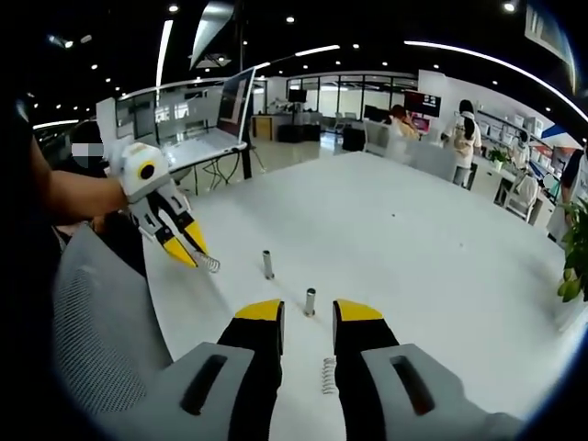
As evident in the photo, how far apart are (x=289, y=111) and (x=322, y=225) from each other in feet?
18.421

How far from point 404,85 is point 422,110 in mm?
2512

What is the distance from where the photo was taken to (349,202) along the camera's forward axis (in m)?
0.561

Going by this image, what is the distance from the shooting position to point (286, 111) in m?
5.157

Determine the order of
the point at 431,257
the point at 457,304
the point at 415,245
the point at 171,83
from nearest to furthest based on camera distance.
the point at 457,304 → the point at 431,257 → the point at 415,245 → the point at 171,83

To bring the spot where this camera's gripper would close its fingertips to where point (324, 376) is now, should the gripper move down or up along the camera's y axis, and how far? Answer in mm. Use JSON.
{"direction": "down", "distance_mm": 135}

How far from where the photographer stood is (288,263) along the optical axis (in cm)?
35.3

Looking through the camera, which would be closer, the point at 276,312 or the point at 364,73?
the point at 276,312

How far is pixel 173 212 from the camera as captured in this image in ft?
0.742

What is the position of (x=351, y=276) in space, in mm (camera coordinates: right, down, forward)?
(87, 106, 326)

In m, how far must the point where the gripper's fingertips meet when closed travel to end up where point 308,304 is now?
0.129

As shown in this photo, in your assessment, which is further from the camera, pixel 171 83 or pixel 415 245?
pixel 171 83

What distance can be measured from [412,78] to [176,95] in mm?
6579

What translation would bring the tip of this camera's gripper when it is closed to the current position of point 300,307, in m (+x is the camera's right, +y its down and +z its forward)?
(-0.006, 0.076, 0.147)

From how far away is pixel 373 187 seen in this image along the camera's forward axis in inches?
26.34

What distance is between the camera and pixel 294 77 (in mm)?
5437

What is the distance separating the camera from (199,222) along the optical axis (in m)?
0.457

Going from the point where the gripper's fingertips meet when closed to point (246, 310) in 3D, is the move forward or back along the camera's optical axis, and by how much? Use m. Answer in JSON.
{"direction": "back", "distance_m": 0.037}

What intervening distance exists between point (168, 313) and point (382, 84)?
6.334 meters

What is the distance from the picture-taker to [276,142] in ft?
16.490

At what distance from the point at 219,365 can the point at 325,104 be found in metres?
6.732

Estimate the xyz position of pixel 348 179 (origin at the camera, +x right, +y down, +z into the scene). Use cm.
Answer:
(18.0, -14.1, 72.6)

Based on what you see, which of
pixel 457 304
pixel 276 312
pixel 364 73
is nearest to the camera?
pixel 276 312

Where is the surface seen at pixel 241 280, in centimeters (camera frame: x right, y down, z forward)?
(-10.4, 11.1, 31.2)

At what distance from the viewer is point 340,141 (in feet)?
16.900

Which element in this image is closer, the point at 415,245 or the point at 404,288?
the point at 404,288

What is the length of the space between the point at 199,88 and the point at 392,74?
547.3 cm
